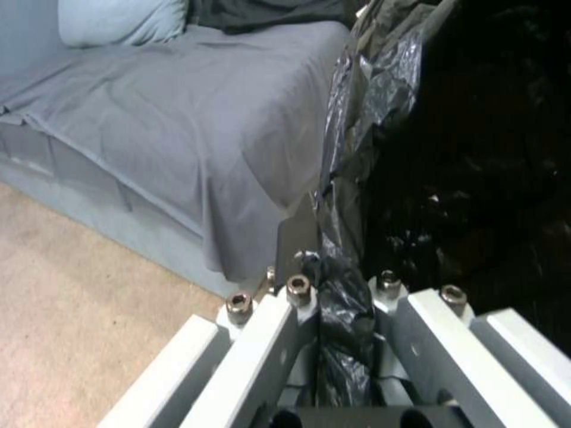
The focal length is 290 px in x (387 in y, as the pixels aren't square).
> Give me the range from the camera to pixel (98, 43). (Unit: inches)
39.5 inches
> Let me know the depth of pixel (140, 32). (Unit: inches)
36.5 inches
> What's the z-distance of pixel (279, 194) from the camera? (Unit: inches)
20.9 inches
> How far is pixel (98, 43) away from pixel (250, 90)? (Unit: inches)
31.4 inches
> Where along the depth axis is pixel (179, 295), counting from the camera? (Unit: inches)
26.4 inches
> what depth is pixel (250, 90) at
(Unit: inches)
21.1 inches
